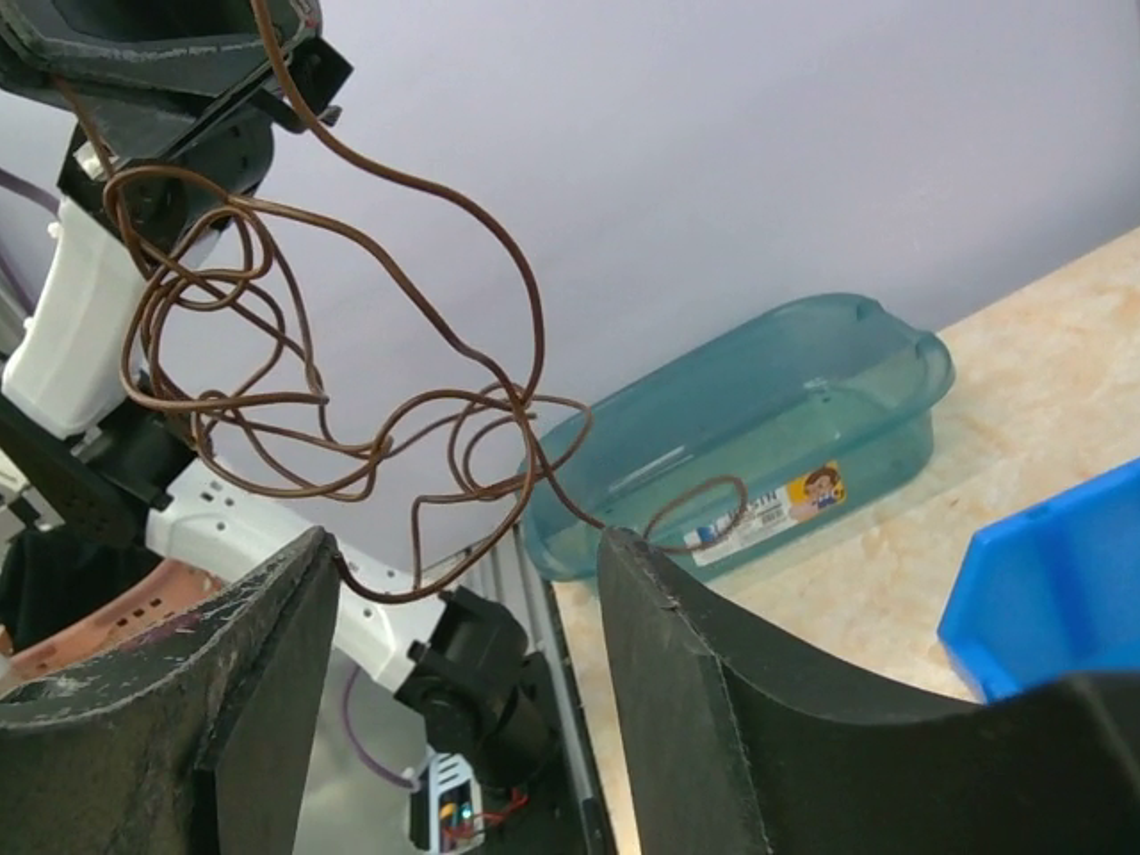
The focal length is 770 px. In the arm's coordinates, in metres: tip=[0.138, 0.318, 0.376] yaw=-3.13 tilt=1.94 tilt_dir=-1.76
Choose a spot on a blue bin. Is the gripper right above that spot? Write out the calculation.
Blue bin: at (1103, 578)
Going straight down, the gripper lands: below the image
Error right in the image ≈ 0.215 m
Error up in the image ≈ 0.202 m
Image right, in the arm's axes = (cos(yaw), sin(yaw)) = (cos(-3.13), sin(-3.13)) = (-1.000, -0.012)
Image up, in the arm's axes = (-sin(yaw), cos(yaw)) = (0.012, -1.000)
Move = error right × image right + error up × image up = 0.215 × (-1.000, -0.012) + 0.202 × (0.012, -1.000) = (-0.213, -0.205) m
Target = tip + move = (0.138, 0.318) + (-0.213, -0.205) = (-0.075, 0.113) m
Length of the move = √((-0.213)² + (-0.205)²) = 0.296 m
Lined up (within 0.02 m)? 0.296 ≥ 0.02, so no
